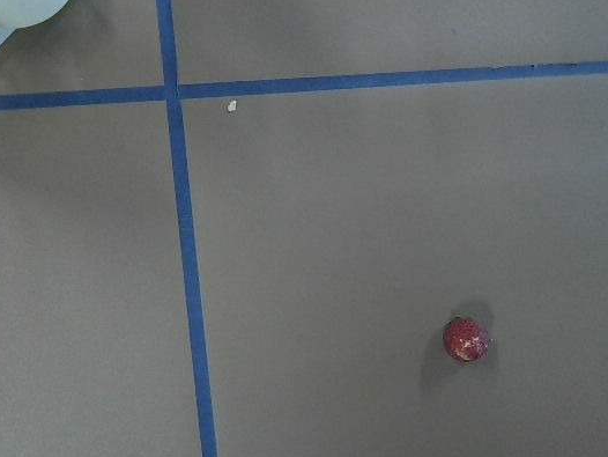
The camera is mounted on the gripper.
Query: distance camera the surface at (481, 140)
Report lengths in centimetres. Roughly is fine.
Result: 39 cm
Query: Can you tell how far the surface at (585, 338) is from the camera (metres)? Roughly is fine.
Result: 0.41 m
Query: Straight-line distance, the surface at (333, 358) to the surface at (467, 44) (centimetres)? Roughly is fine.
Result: 25 cm
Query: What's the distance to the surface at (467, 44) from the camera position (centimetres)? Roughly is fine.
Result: 39 cm
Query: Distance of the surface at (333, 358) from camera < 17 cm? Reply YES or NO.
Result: NO
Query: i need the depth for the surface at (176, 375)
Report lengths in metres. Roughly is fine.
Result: 0.37 m
